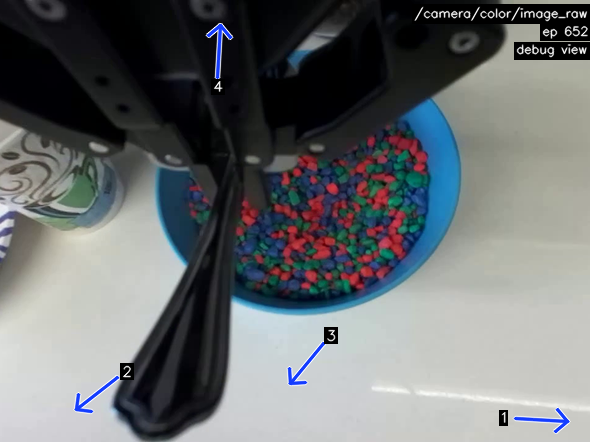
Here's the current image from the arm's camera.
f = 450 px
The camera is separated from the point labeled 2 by 28.2 cm.
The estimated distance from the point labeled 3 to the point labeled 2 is 13.0 cm.
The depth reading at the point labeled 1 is 24.2 cm.
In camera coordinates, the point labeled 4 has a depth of 7.3 cm.
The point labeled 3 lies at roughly 27.1 cm from the camera.
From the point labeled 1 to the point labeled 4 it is 27.5 cm.
